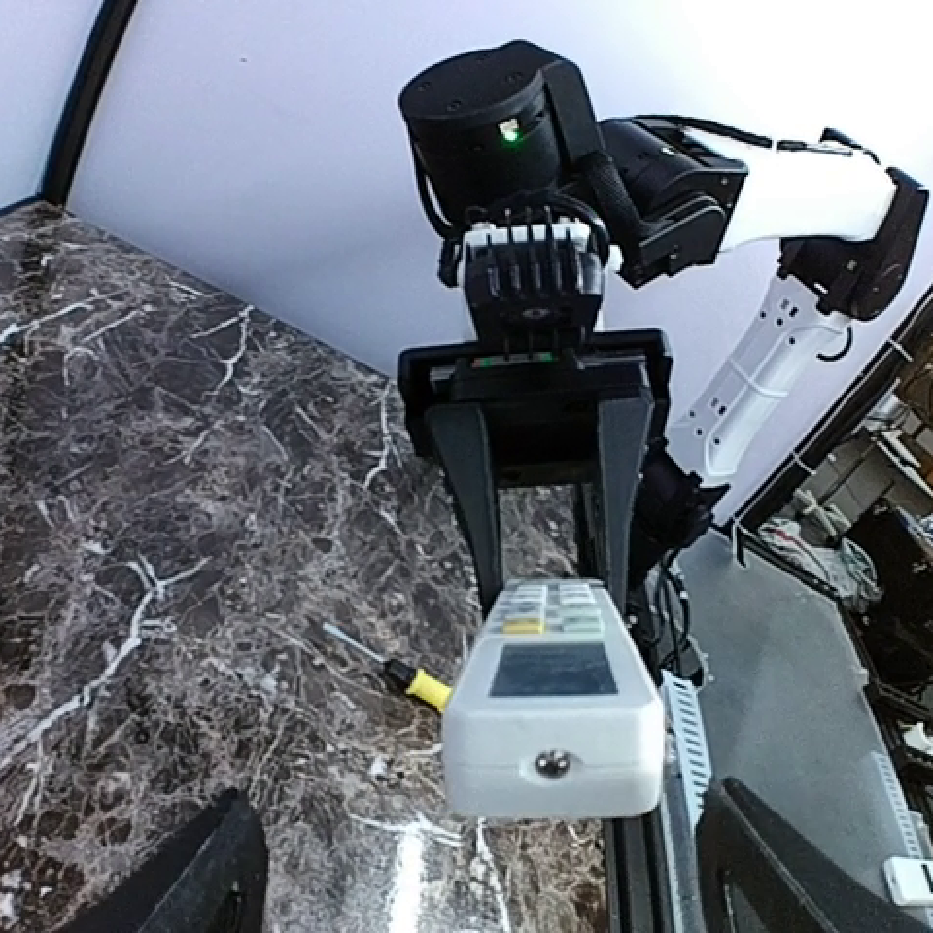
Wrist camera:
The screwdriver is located 33.3 cm from the end effector's fingertips.
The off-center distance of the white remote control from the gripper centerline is 1.0 cm right.
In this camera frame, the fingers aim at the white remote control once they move up.
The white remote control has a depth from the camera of 9.4 cm.
